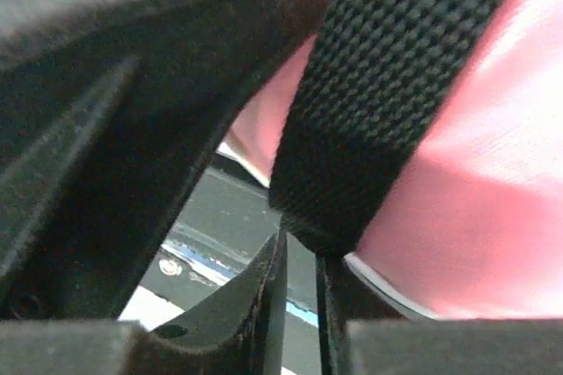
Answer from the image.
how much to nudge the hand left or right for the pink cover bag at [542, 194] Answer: Right: 48 mm.
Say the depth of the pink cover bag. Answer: 87 mm.
